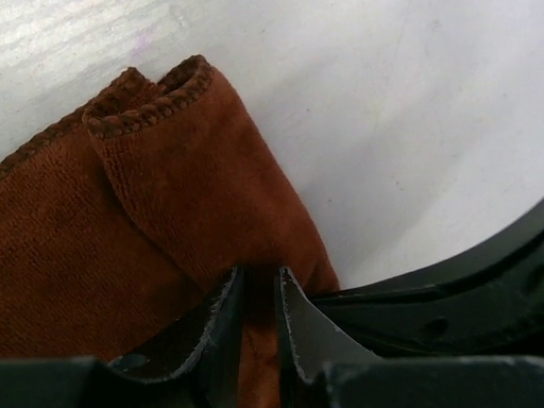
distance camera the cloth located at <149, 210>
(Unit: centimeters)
12.9
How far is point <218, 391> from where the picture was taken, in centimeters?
7.8
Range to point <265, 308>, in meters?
0.155
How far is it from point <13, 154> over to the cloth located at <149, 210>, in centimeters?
4.0
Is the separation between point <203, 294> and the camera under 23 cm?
Yep.
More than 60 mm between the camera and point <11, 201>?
Yep.
